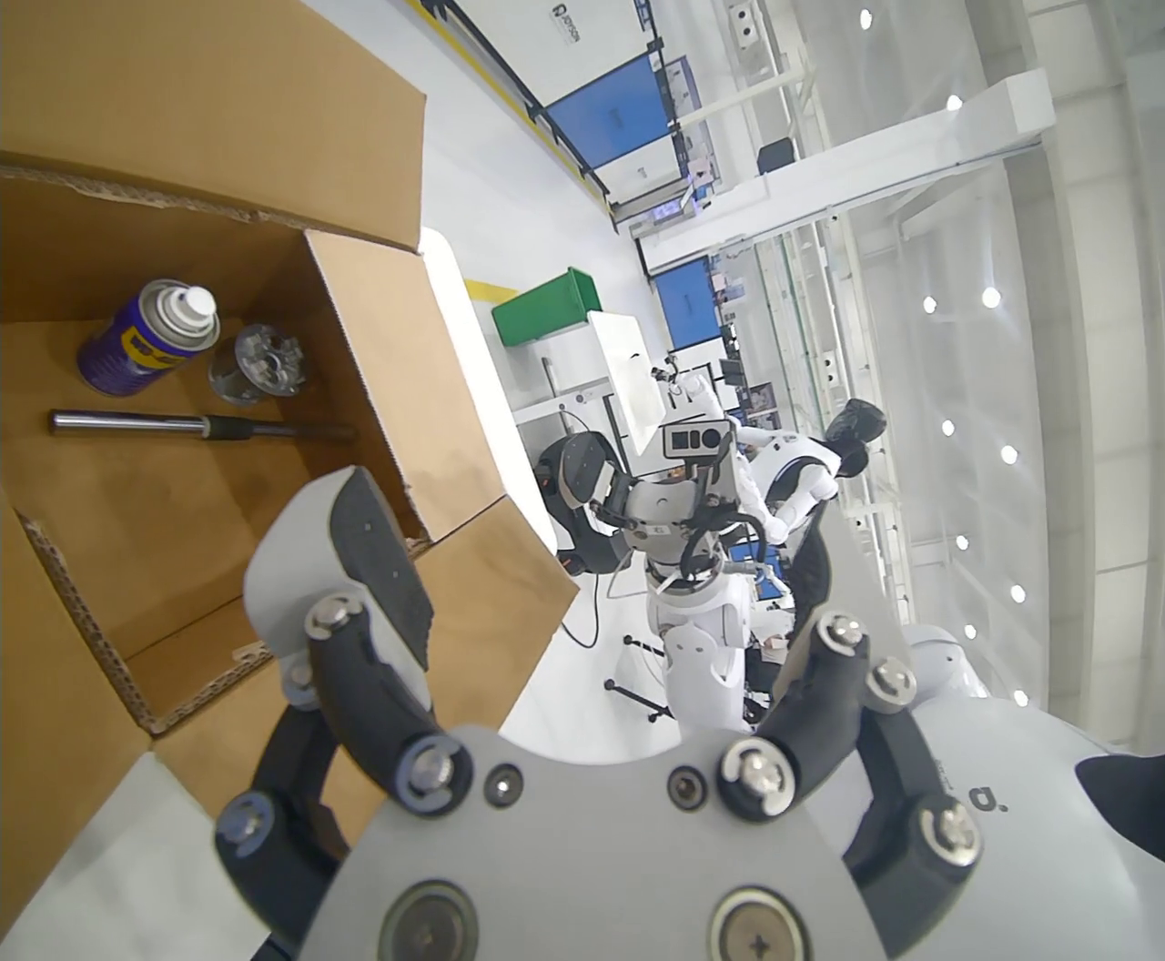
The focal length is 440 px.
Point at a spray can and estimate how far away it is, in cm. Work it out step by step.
Location: (146, 337)
Endpoints: (126, 303), (169, 371)
Apparent size = √((169 − 126)² + (371 − 303)²) = 80 px
Actual size ≈ 4.1 cm
Distance from the camera = focal length × actual size ÷ apparent size = 440 × 4.1 ÷ 80 = 22.5 cm
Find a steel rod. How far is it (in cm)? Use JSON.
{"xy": [183, 426], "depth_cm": 30.1}
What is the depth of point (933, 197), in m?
4.655
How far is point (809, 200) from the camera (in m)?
4.390
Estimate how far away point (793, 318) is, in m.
5.895
